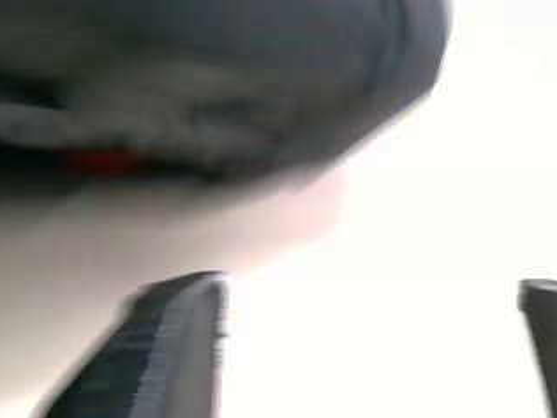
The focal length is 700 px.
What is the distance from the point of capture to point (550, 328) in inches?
3.63

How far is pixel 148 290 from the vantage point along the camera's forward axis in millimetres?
93

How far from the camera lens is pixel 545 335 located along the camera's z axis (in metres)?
0.09

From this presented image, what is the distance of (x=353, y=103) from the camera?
0.576 feet
